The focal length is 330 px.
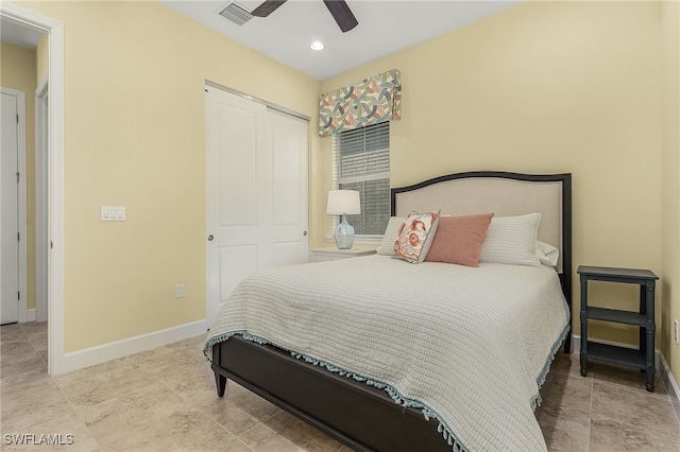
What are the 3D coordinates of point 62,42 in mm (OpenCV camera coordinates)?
(-1867, -1231, 2236)

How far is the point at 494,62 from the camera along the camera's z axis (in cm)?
292

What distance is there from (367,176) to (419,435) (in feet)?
10.2

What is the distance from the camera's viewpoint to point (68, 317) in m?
2.27

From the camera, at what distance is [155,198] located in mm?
2730

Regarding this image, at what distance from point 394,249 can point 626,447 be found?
5.21 feet

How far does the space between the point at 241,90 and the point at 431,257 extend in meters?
2.50

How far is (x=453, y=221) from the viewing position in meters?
2.49

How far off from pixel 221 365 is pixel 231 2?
2.74 m

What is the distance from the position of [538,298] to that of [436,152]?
1.98 m

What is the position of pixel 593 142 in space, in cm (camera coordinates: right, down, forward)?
(188, -62, 246)

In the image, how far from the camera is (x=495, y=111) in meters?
2.91

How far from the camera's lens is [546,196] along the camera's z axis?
259 cm

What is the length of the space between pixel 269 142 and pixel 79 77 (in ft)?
5.64

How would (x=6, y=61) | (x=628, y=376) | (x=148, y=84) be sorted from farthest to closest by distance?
(x=6, y=61), (x=148, y=84), (x=628, y=376)

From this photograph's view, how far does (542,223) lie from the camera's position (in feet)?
8.55

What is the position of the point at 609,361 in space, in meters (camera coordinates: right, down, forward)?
(1.64, 0.82, 2.02)

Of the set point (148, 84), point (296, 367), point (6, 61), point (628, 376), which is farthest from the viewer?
point (6, 61)

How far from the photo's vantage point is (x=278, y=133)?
379 centimetres

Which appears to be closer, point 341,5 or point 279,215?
point 341,5

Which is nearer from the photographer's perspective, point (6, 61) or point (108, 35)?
point (108, 35)

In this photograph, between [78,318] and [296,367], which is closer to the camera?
[296,367]

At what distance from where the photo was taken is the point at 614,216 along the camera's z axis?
2.38 m
